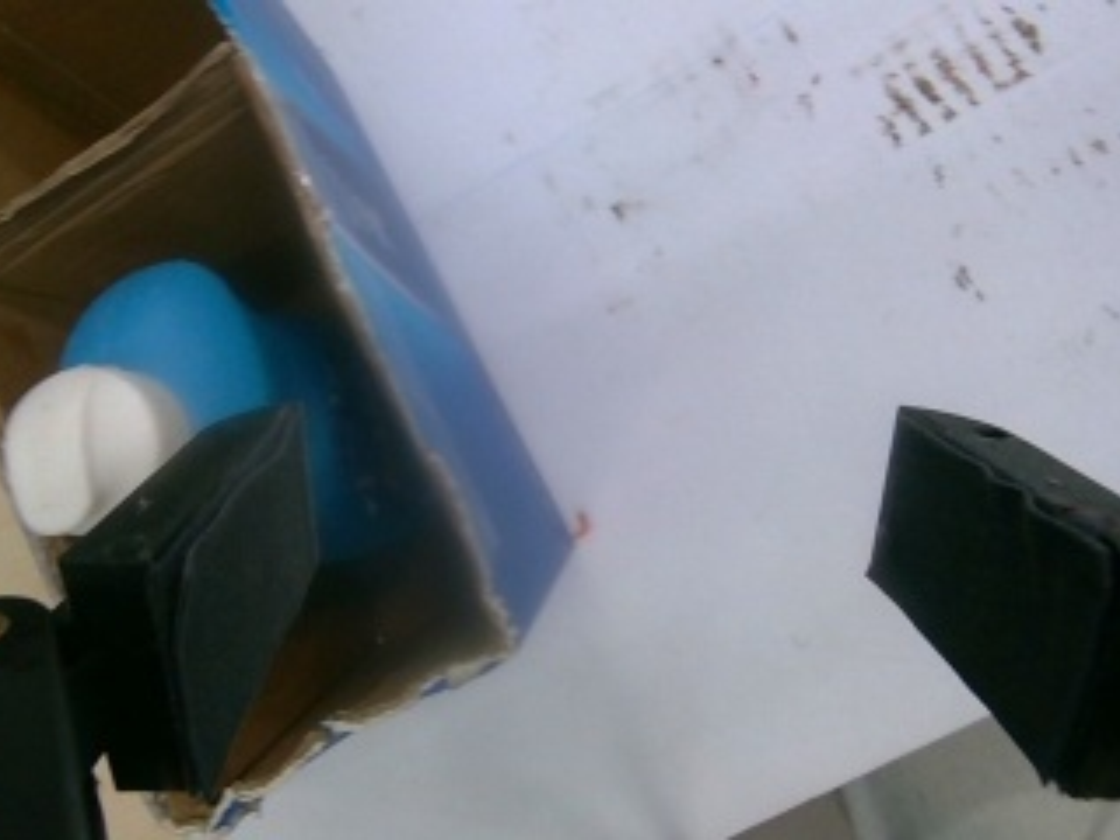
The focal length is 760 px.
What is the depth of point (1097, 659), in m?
0.065
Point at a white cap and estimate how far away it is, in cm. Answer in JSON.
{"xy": [96, 425], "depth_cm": 13.9}
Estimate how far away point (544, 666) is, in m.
0.328
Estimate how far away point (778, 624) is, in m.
0.317
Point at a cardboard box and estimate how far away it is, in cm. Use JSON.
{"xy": [138, 145], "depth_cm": 18.3}
